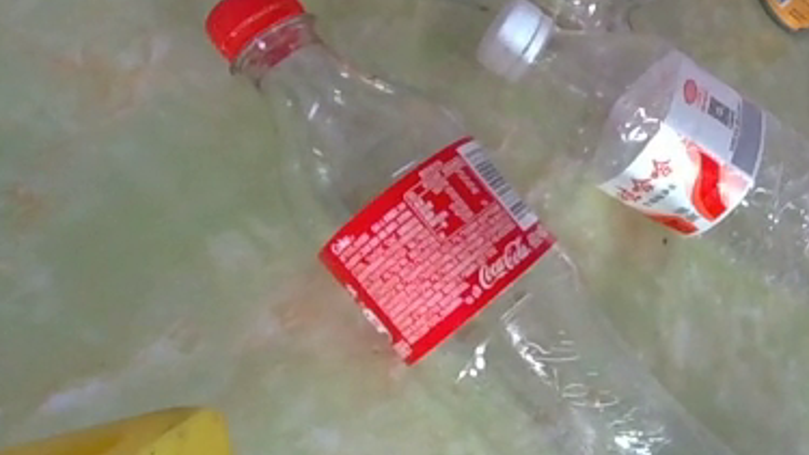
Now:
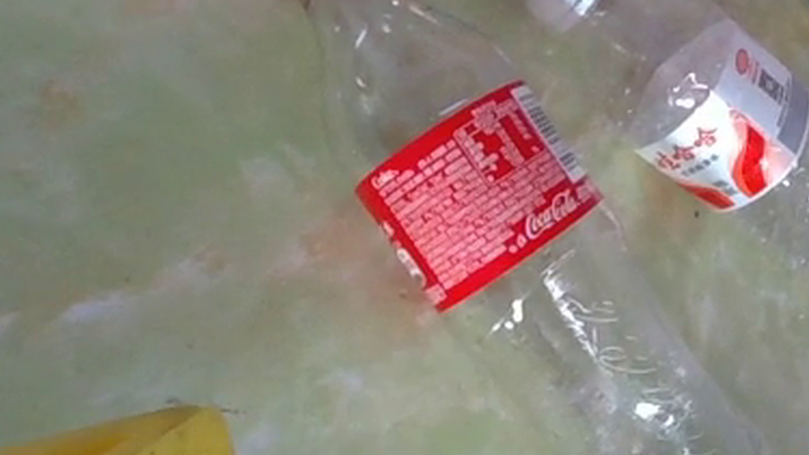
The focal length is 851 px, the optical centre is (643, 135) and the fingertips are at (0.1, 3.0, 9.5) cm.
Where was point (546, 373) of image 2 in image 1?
[514, 415]
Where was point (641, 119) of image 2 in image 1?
[599, 156]
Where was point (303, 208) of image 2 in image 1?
[271, 278]
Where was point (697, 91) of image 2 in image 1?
[648, 125]
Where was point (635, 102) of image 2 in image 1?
[592, 140]
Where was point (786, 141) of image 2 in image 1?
[740, 164]
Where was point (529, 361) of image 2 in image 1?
[497, 404]
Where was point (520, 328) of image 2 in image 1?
[484, 375]
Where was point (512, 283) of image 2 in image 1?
[472, 332]
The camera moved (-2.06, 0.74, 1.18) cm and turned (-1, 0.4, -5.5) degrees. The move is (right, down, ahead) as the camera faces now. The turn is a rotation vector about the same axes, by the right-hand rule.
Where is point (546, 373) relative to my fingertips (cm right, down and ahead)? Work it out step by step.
Same point in image 1: (514, 415)
Lens distortion: small
With the camera's turn undone = (514, 415) rotated by (1, -0.4, 5.5) degrees = (483, 385)
Shift in x = 483 - 546 = -63 px
Pixels from centre = 483 - 643 = -160 px
Depth = (focal length * move right - pixels from centre * move ahead) / shift = (851 * (-2.06) - (-160) * 1.18) / (-63) = (-1753.06 - (-188.8)) / (-63) = -1564.26 / (-63) = 24.8 cm
Right of the camera = (x - centre x) * depth / focal length = (546 - 643) * 24.8 / 851 = -2.8 cm
Down from the camera = (y - centre y) * depth / focal length = (373 - 135) * 24.8 / 851 = 6.9 cm
From the fingertips = (right, down, depth) - fingertips = (-2.8, 6.9, 24.8) - (0.1, 3.0, 9.5) = (-2.9, 3.9, 15.3) cm
Between the fingers? no
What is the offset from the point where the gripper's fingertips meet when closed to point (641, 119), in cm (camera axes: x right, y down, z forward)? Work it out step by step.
Same point in image 1: (599, 156)
Lens distortion: small
With the camera's turn undone = (599, 156) rotated by (1, -0.4, 5.5) degrees = (592, 137)
Shift in x = 592 - 641 = -49 px
Pixels from centre = 592 - 643 = -51 px
Depth = (focal length * move right - pixels from centre * move ahead) / shift = (851 * (-2.06) - (-51) * 1.18) / (-49) = (-1753.06 - (-60.18)) / (-49) = -1692.88 / (-49) = 34.5 cm
Right of the camera = (x - centre x) * depth / focal length = (641 - 643) * 34.5 / 851 = -0.1 cm
Down from the camera = (y - centre y) * depth / focal length = (119 - 135) * 34.5 / 851 = -0.6 cm
From the fingertips = (right, down, depth) - fingertips = (-0.1, -0.6, 34.5) - (0.1, 3.0, 9.5) = (-0.2, -3.6, 25.0) cm
Between the fingers? no
